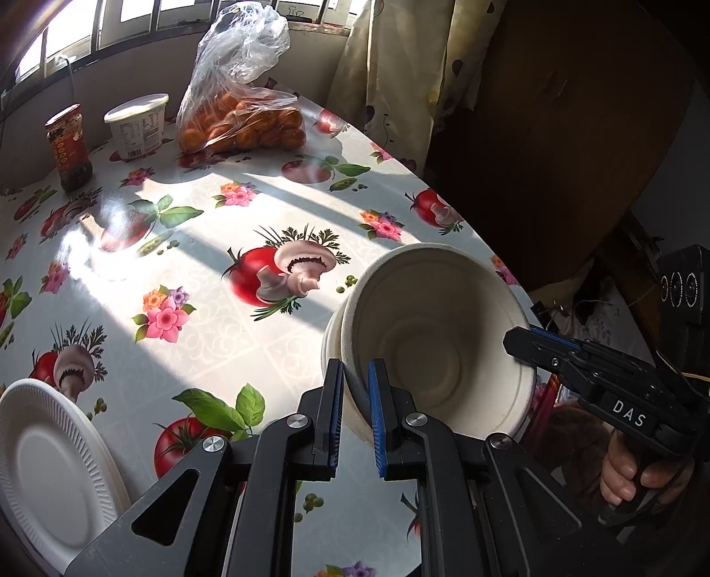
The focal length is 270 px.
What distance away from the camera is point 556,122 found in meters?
0.548

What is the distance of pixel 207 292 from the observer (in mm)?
208

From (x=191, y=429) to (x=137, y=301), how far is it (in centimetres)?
12.2

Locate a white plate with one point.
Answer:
(48, 479)

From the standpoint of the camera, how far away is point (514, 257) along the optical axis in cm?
87.2

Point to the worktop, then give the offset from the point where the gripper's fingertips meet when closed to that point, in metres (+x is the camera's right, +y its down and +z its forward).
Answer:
(213, 248), offset (-0.134, -0.083, 0.104)

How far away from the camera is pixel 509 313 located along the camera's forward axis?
167 millimetres

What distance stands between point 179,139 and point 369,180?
293 millimetres

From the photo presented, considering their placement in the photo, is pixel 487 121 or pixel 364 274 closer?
pixel 364 274

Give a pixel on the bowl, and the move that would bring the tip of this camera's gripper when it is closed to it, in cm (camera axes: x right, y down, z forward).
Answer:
[437, 337], offset (6.1, -0.7, 5.9)

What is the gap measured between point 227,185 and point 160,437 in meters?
0.284

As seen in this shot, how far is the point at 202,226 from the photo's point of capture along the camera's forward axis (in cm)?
24.6

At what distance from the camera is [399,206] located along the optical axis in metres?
0.343

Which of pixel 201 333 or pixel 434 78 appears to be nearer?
pixel 201 333

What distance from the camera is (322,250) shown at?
0.265m

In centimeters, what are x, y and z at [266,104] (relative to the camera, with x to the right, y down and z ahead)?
(-13.2, -29.6, 32.4)

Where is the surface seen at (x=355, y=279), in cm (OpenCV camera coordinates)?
(0.2, -1.7, 25.4)

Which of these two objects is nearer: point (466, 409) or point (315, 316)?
point (466, 409)

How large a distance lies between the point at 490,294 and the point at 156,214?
0.337 meters

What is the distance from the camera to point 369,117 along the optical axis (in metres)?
0.489
